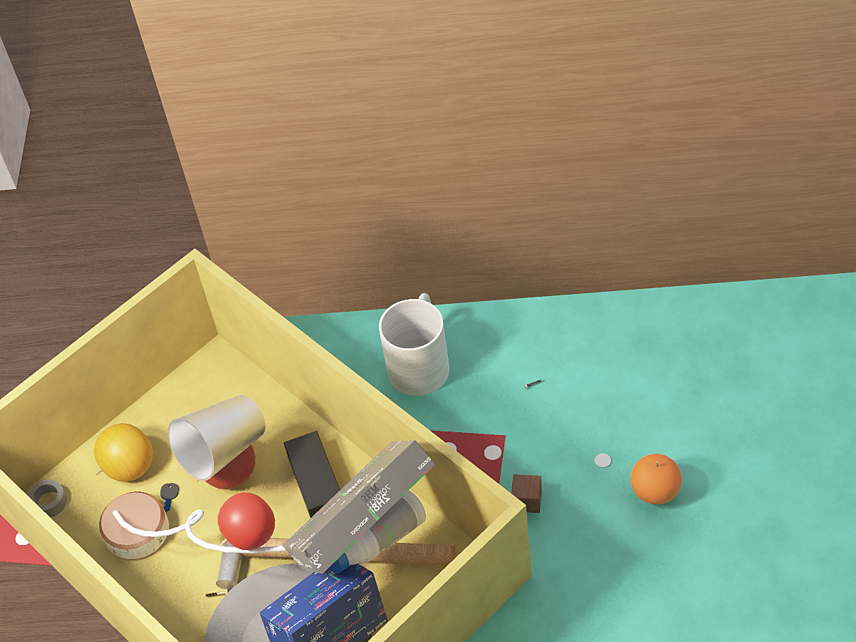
Q: How far are the key at column 169, row 493 and the bottle at column 384, row 532 from each other? Reply in plain English.
A: The real-world distance between the key at column 169, row 493 and the bottle at column 384, row 532 is approximately 0.35 m.
Q: What's the z-distance of the bottle at column 384, row 532 from the camera? Reply in plain English.
A: From the lens, the bottle at column 384, row 532 is about 1.91 m away.
Q: How far is it from the surface at column 365, row 591 over to the can at column 138, row 517? Reply in plain English.
A: The can at column 138, row 517 lies at a distance from the surface at column 365, row 591 of about 0.34 m.
Q: how far away is the can at column 138, row 517 from the camera in this shot
Reply in plain English.
A: The z-distance from the camera to the can at column 138, row 517 is 2.05 m.
Q: Is the key at column 169, row 493 in excess of 0.9 m from the lens? (Y/N)
A: Y
Q: In terms of distance from the camera, does the surface at column 300, row 603 exceed the surface at column 268, row 419? (Y/N)
A: N
Q: Give the depth of the surface at column 365, row 553 relative to the camera. Reply in plain English.
A: In this image, the depth of the surface at column 365, row 553 is roughly 1.89 m.
